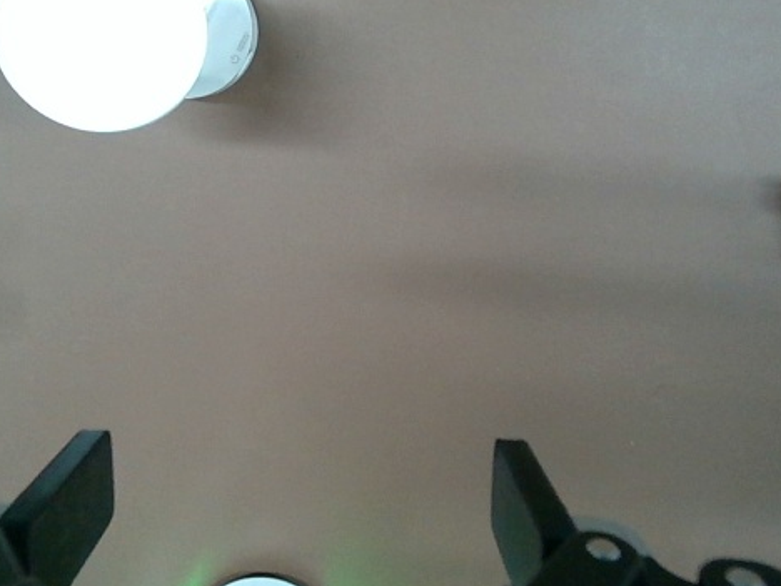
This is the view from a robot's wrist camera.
Q: What distance along the pointing axis separates the jaws from the lamp located at 114,27? I need it in centimeters. Roughly is fine.
A: Approximately 21 centimetres.
Q: how much do we shift the wrist sideways to center the fingers on the lamp located at 114,27
I need it in centimeters. Roughly is fine.
A: 12 centimetres to the left.
Q: Which way, up or down in its own camera frame, should the end effector shift to point directly at the lamp located at 114,27?
A: Up.
